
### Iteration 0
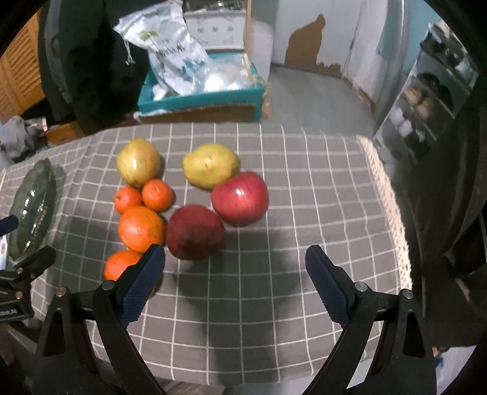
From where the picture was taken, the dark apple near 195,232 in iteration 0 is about 18.8 centimetres away.
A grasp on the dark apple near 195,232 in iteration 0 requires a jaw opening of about 6.6 centimetres.

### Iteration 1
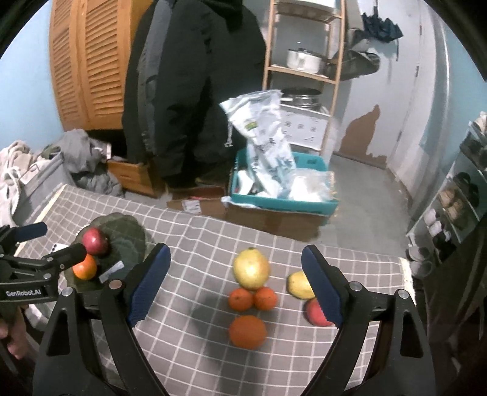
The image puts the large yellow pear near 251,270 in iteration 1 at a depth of 31.0 centimetres.
